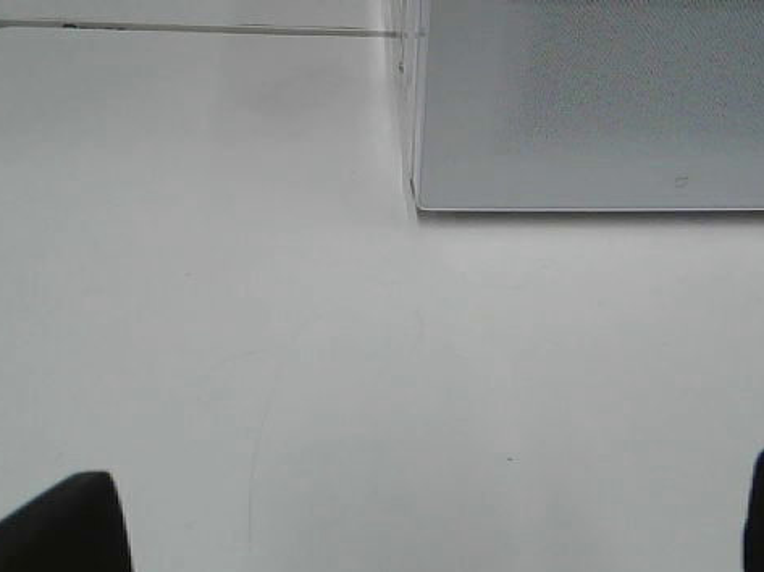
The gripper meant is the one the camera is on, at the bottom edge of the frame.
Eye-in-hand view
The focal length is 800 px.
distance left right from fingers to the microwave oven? From here, 0.068 m right.
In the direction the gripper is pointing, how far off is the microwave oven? Roughly 0.394 m ahead of the tips.
